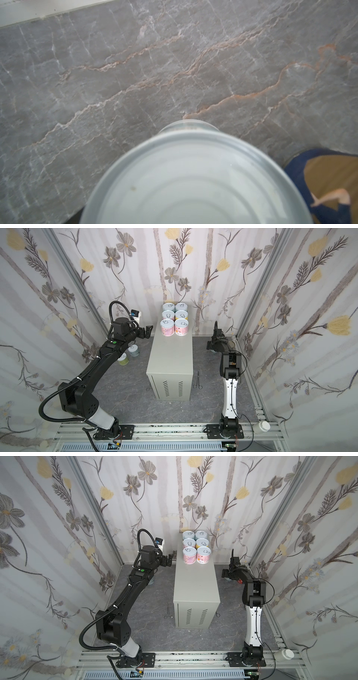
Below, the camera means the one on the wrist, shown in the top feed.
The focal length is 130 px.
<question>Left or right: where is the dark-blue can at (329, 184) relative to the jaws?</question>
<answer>right</answer>
